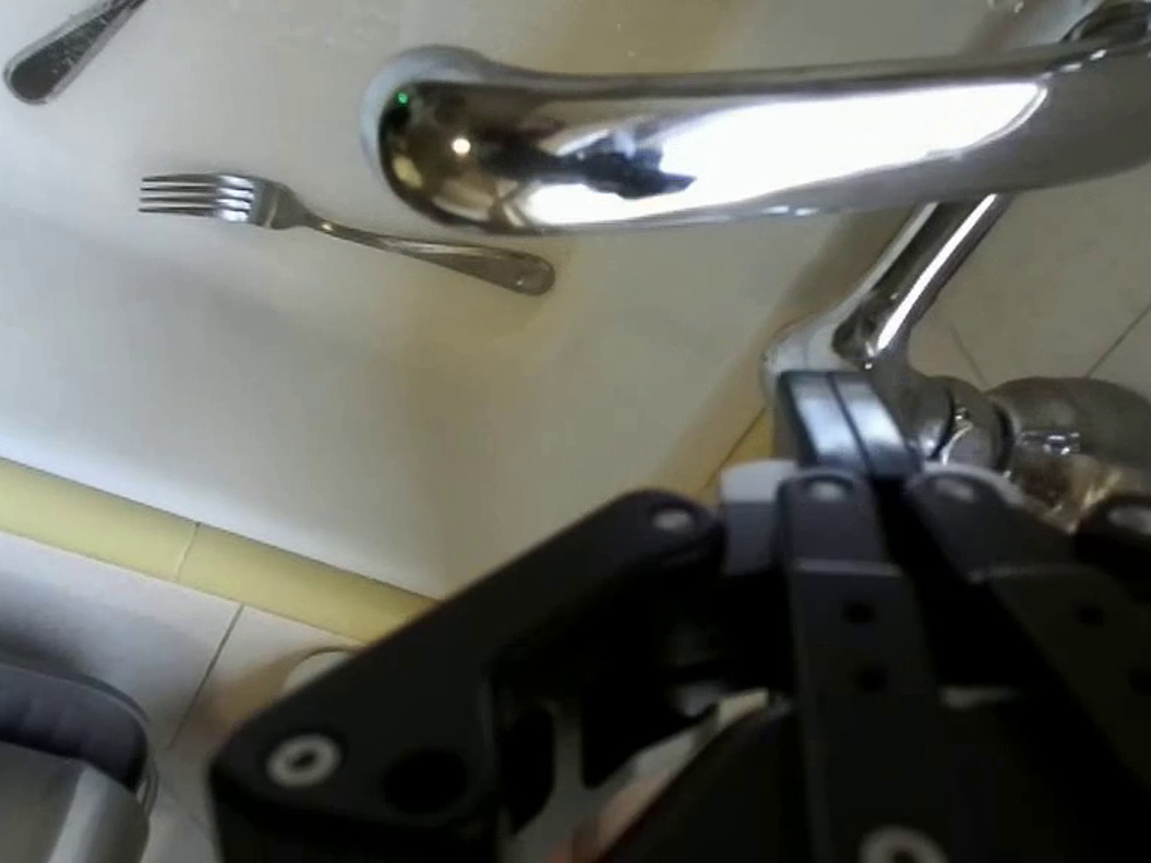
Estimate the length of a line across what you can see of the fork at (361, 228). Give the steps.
Physical span ≈ 21.5 cm
Edges: (142, 182), (554, 270)
Span in the image = √((554 - 142)² + (270 - 182)²) = 421 px
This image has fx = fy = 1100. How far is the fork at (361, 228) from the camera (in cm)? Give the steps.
Depth = focal length × physical span / span in the image = 1100 × 21.5 / 421 = 56.2 cm
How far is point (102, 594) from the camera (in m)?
0.48
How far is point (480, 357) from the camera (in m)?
0.62
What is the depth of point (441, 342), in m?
0.61
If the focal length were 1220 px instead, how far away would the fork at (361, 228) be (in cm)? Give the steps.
Depth = focal length × physical span / span in the image = 1220 × 21.5 / 421 = 62.3 cm
